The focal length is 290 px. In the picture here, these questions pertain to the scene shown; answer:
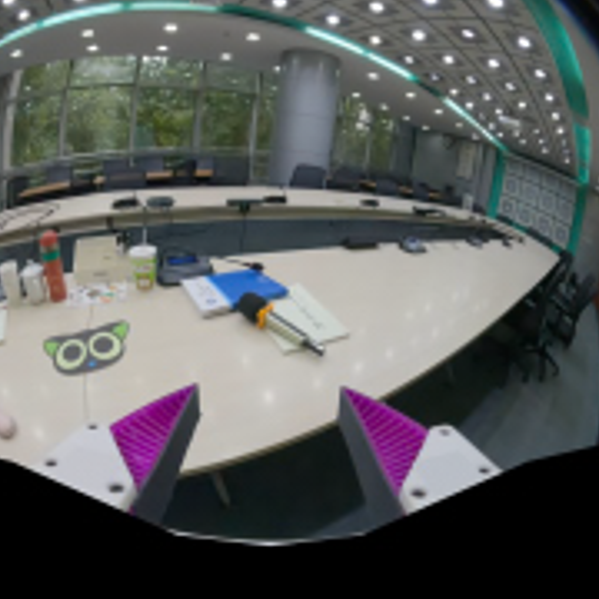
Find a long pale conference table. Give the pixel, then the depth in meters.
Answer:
[397,317], 0.945 meters

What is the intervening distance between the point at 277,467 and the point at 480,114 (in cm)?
761.2

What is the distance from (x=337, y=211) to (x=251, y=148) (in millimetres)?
4025

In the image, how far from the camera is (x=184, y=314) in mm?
770

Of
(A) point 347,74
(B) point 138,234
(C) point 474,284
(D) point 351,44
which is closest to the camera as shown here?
(C) point 474,284

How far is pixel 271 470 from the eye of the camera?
45.33 inches

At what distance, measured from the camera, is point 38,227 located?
1.290 m

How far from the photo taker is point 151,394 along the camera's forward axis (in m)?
0.510

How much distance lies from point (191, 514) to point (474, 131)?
31.054 ft

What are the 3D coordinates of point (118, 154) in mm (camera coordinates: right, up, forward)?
(-3197, 2577, 3983)

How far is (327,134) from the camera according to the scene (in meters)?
4.019

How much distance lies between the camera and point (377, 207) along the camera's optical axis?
113.09 inches

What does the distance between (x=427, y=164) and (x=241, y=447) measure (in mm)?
10579

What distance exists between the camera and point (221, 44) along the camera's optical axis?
318.4cm

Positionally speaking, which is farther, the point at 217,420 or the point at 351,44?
the point at 351,44

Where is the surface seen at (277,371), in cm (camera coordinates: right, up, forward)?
(-4.7, -16.2, 64.6)

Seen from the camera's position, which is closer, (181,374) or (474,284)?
(181,374)

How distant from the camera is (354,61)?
367.0 cm

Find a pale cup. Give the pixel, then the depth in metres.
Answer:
(141,264), 0.777 metres
